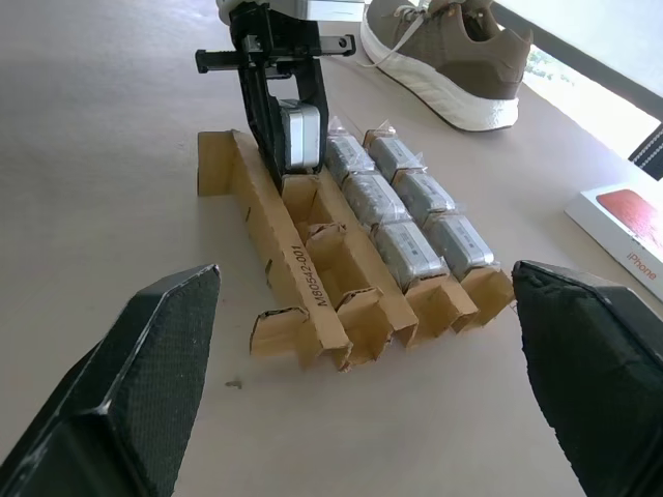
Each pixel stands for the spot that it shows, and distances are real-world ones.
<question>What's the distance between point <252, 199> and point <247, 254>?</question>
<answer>3.5 cm</answer>
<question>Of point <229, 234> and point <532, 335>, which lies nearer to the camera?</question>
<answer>point <532, 335></answer>
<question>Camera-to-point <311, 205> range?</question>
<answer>28.3 cm</answer>
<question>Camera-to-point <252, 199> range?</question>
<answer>26.4 cm</answer>
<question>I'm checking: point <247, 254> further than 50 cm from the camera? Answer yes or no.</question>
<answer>no</answer>
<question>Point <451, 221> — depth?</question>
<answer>27.4 cm</answer>
